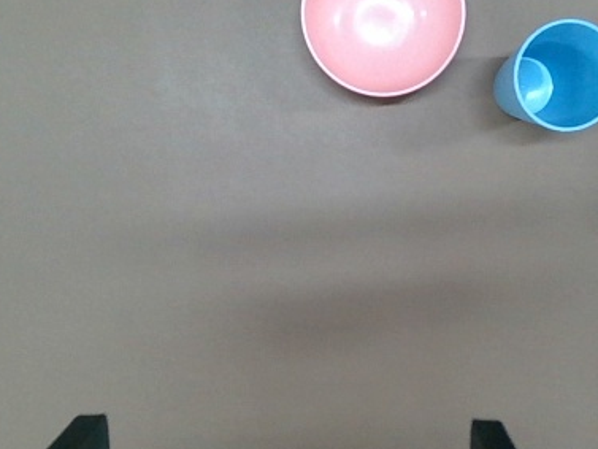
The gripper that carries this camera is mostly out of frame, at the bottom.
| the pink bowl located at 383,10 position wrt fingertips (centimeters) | 5.6 to the right / 18.9 up / 40.0 forward |
